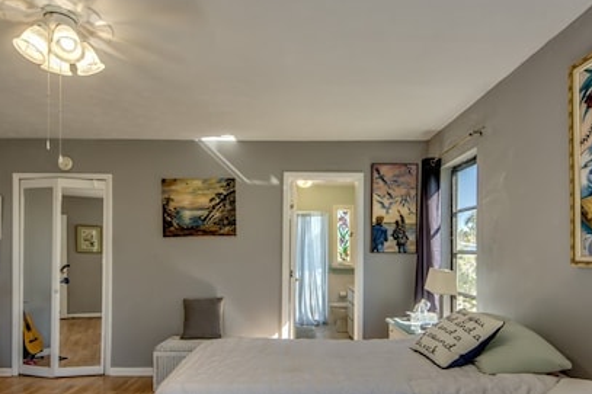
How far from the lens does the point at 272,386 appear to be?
1782mm

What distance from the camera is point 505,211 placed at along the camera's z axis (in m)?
2.56

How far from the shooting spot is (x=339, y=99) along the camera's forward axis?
3.07 metres

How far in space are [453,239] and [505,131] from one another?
1.35 meters

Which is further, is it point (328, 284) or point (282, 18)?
point (328, 284)

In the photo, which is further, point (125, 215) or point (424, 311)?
point (125, 215)

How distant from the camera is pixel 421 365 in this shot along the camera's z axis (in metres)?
2.03

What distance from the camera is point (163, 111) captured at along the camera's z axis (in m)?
3.36

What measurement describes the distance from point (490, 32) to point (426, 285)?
6.76ft

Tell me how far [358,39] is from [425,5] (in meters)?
0.41

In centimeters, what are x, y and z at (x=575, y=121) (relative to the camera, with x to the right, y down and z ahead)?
(141, -37, 191)

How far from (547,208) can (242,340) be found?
7.10 ft

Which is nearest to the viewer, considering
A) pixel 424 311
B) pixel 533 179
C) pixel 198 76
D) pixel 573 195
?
pixel 573 195

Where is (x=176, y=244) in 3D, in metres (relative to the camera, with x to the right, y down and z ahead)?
(-1.34, 0.56, 4.19)

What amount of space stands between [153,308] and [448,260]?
10.5ft

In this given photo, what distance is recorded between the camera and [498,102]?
8.91ft

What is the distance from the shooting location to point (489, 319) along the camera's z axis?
210 cm

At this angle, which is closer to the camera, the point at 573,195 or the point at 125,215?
the point at 573,195

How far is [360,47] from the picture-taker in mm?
2262

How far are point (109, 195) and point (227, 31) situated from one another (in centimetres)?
284

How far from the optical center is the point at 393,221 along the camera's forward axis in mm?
4125

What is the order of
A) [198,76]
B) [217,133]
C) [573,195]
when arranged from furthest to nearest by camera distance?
[217,133], [198,76], [573,195]

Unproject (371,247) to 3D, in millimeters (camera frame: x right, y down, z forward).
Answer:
(850, 590, 4113)
